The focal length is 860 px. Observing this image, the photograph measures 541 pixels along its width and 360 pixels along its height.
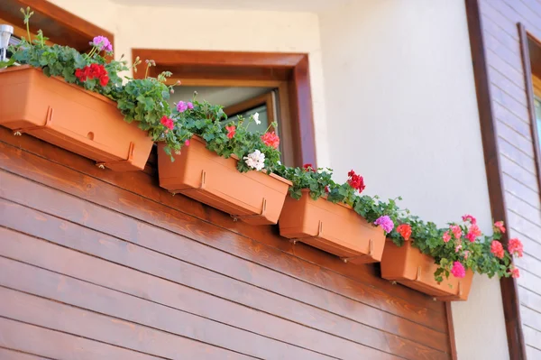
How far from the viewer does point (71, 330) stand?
2553 mm

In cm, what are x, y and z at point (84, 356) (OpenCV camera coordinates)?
(-55, 53, 256)

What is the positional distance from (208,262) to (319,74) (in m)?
2.09

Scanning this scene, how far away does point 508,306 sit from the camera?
4.00 metres

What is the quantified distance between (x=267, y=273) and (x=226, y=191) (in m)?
0.44

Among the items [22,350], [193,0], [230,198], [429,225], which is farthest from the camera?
[193,0]

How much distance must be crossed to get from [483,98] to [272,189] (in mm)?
1618

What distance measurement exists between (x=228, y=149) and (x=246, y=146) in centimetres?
8

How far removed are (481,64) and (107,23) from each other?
6.36 feet

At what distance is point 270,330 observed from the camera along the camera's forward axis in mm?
3215

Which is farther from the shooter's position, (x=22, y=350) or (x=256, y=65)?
(x=256, y=65)

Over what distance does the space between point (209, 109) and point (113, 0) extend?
5.87 ft

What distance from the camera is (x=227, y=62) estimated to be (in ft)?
15.3

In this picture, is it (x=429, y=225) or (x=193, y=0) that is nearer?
(x=429, y=225)

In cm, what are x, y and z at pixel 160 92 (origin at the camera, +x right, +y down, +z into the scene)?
(-34, -27, 270)

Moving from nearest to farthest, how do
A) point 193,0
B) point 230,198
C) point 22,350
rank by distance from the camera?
point 22,350 < point 230,198 < point 193,0

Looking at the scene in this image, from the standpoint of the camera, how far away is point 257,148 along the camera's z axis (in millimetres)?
3100

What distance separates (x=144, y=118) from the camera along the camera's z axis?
2699 mm

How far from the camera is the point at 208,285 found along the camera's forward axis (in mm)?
3049

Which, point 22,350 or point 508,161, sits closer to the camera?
point 22,350

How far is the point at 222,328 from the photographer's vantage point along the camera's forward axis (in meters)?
3.04

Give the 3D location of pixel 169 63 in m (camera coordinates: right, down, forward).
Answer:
(-0.54, -0.62, 4.58)

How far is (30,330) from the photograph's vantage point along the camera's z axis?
244 cm
